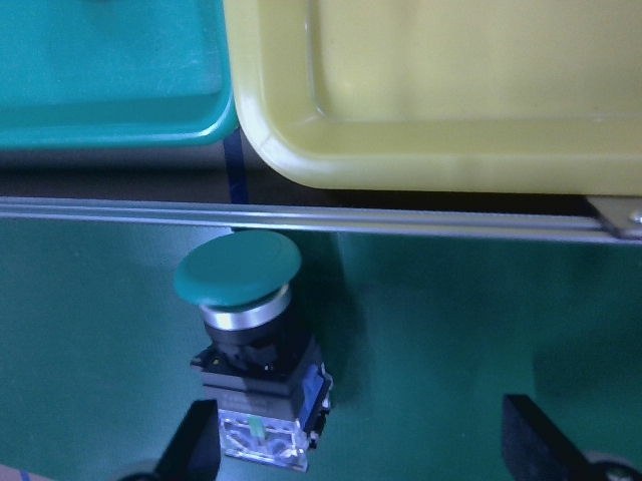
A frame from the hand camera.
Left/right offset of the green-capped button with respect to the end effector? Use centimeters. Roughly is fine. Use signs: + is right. -4
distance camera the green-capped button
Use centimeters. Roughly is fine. 15
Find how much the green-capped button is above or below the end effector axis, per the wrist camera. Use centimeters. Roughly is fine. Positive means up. +5
